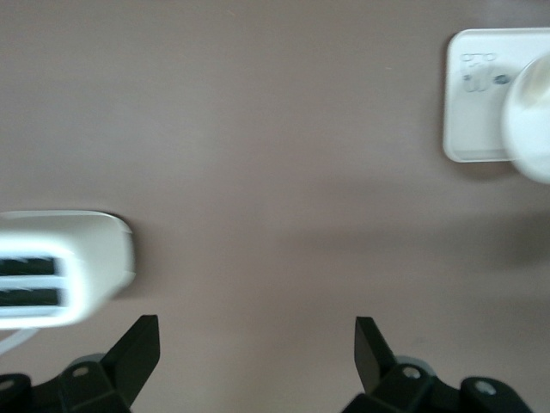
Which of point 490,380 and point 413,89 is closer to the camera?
point 490,380

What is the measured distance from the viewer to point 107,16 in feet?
1.721

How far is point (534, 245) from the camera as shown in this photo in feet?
2.073

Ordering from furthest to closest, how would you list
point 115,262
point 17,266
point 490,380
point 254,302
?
point 254,302 → point 115,262 → point 17,266 → point 490,380

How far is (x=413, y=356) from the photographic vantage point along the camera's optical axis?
2.137 ft

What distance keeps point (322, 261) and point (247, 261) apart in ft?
0.451

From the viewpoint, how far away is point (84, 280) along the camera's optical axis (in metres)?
0.431

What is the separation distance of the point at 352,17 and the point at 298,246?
1.306 feet

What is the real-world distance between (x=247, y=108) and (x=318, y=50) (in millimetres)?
153

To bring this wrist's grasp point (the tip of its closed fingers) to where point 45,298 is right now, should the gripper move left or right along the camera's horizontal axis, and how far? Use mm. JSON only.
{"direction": "left", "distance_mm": 302}

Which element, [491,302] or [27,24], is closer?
[27,24]

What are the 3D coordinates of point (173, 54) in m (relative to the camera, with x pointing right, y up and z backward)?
(-0.170, 0.253, -0.539)

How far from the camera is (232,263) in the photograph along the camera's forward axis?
1.966ft

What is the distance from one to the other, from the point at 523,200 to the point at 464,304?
225 millimetres

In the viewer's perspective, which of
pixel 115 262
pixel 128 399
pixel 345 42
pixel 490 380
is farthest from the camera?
pixel 345 42

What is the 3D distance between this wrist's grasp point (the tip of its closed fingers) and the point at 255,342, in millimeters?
499

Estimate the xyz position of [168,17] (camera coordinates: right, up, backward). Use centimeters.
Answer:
(-17.5, 30.9, -53.1)

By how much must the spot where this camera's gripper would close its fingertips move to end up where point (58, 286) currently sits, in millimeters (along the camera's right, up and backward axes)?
(-277, -39, -270)

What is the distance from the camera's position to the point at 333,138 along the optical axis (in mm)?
577

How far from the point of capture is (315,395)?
0.650m

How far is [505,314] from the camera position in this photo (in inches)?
25.62

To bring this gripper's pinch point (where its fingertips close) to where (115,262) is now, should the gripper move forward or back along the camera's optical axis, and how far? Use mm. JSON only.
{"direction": "forward", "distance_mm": 349}

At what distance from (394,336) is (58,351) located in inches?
24.75

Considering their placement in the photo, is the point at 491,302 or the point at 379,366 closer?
the point at 379,366

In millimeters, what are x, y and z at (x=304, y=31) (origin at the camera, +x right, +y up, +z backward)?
(45, 295, -547)

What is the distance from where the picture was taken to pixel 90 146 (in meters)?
0.553

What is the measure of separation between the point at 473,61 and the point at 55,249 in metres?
0.707
